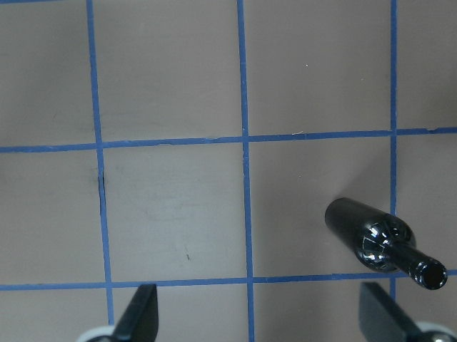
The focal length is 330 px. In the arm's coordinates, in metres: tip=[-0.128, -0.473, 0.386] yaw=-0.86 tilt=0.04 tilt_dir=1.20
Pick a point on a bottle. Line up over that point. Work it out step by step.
Bottle: pixel (381, 240)
Going straight down, the gripper lands at: (242, 190)
Offset right in the picture ≈ 0.154 m
Offset up in the picture ≈ -0.036 m
Picture right, in the arm's axes = (cos(yaw), sin(yaw)) = (cos(-0.86), sin(-0.86)) = (0.652, -0.758)
Picture up, in the arm's axes = (-sin(yaw), cos(yaw)) = (0.758, 0.652)
Move = offset right * picture right + offset up * picture up = 0.154 * (0.652, -0.758) + (-0.036) * (0.758, 0.652) = (0.073, -0.140) m
New position = tip + move = (-0.128, -0.473) + (0.073, -0.140) = (-0.055, -0.613) m
Length of the move = sqrt(0.073^2 + (-0.140)^2) = 0.158 m
Lined up before the move (within 0.02 m)? 0.158 >= 0.02, so no
